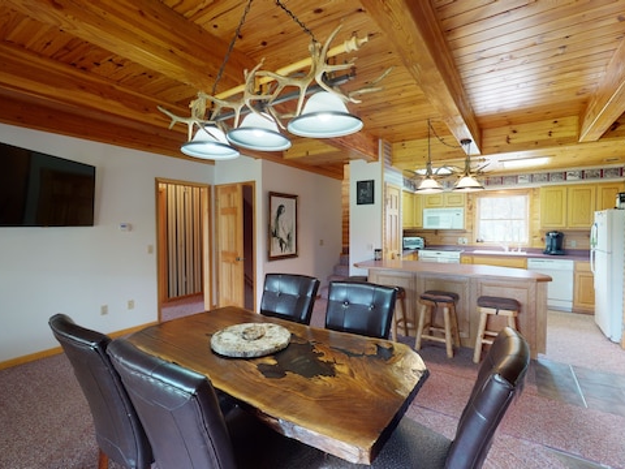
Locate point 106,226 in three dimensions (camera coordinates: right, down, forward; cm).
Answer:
(-244, -10, 375)

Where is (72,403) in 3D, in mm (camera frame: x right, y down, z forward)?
(-1832, 1289, 2421)

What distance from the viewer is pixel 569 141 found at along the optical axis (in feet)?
11.3

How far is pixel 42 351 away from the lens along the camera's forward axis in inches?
128

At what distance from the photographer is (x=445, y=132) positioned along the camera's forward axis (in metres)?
3.97

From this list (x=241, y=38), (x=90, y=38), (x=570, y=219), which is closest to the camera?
(x=90, y=38)

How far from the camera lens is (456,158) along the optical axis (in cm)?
419

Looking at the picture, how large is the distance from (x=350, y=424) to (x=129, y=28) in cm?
222

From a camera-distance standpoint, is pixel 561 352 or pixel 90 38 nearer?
pixel 90 38

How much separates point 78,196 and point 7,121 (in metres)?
0.84

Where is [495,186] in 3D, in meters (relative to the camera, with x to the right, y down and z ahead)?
(3.40, -0.88, 5.69)

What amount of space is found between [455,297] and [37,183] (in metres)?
4.20

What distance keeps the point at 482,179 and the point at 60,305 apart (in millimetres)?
6737

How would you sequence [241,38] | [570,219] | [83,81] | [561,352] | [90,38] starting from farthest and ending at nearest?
1. [570,219]
2. [561,352]
3. [83,81]
4. [241,38]
5. [90,38]

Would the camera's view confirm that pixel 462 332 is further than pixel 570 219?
No

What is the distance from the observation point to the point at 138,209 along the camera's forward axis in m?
4.05

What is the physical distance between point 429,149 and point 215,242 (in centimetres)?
352

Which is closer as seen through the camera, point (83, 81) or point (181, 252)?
point (83, 81)

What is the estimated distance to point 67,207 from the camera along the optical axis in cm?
329

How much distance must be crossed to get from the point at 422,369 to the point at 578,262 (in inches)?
185

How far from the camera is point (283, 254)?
4.98 metres

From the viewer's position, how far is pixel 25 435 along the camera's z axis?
80.7 inches

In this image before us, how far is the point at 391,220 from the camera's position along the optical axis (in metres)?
4.68
